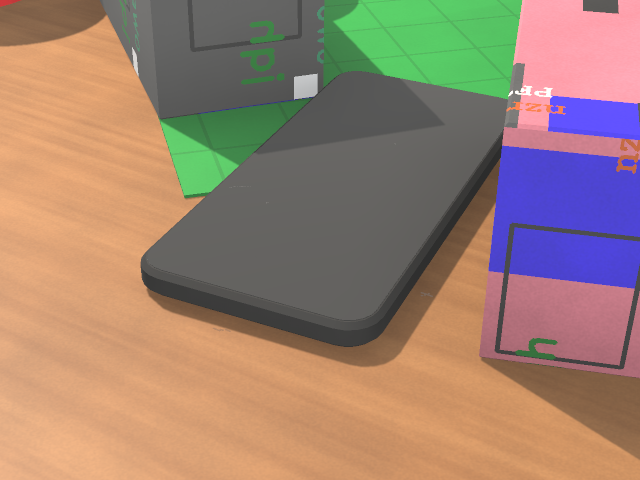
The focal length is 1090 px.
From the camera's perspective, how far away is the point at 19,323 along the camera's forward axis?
0.291m

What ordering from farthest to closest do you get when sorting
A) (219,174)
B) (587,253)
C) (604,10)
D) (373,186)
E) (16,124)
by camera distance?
(16,124), (219,174), (373,186), (604,10), (587,253)

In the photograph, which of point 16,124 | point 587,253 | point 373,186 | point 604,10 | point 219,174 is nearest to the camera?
point 587,253

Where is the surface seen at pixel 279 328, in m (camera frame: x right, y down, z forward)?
(-0.011, 0.023, 0.285)

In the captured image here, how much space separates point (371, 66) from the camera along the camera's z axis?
43.1cm

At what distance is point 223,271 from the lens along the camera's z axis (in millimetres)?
296

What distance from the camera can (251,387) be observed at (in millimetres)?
270

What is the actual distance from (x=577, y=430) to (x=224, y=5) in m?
0.196

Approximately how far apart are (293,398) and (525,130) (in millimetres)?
85

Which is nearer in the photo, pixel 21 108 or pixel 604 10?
pixel 604 10

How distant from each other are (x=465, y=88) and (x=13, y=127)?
167 mm

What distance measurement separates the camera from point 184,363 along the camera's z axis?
277 millimetres

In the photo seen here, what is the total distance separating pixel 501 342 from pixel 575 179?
0.164ft

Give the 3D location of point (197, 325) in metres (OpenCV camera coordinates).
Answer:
(-0.033, 0.023, 0.291)

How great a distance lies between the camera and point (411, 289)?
0.300 metres

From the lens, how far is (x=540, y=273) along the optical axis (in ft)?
0.861

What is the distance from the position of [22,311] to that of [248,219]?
6.9 centimetres

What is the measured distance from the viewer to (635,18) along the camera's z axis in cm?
29.8

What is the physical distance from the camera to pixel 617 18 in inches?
11.71

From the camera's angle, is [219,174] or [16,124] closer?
[219,174]

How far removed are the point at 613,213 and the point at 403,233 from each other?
76 millimetres

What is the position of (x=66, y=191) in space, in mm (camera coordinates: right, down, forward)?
(-81, -16, 349)
